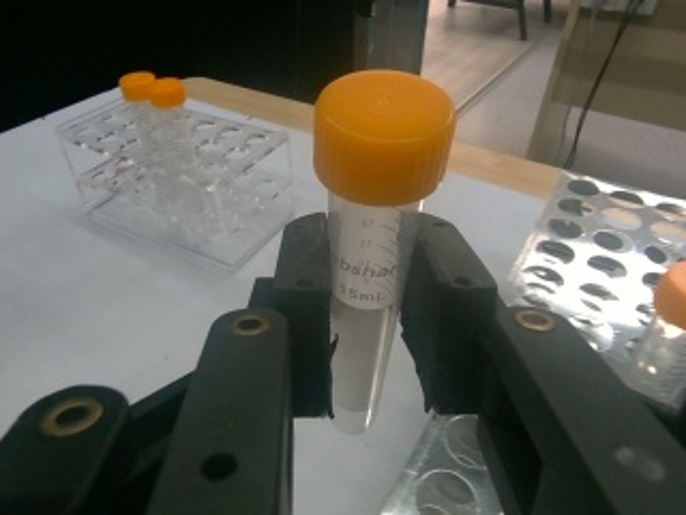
Input: Give me the direct distance from the spot at [5, 355] to the spot at [84, 346]. Use m. Leave out the unit.
Output: 0.046
Input: Is the spot at [552, 361] further away from the camera than the spot at [519, 198]?
Output: nope
Input: Estimate, in the real 3D scene, the distance from the spot at [427, 164] to the spot at [552, 361]. Use m. Leave out the unit.
Output: 0.032
Input: which one is more distant the spot at [5, 355] or the spot at [61, 219]
Output: spot at [61, 219]
Input: Which lies at the greater depth: the spot at [427, 164] or the spot at [84, 346]?
Output: spot at [84, 346]
Input: What's the camera's distance to the spot at [451, 260] in m? Leave out the unit.
Output: 0.084
Input: Find the distance between the spot at [451, 260] and the spot at [519, 198]. Use m. Leave out the unit.
Output: 0.347
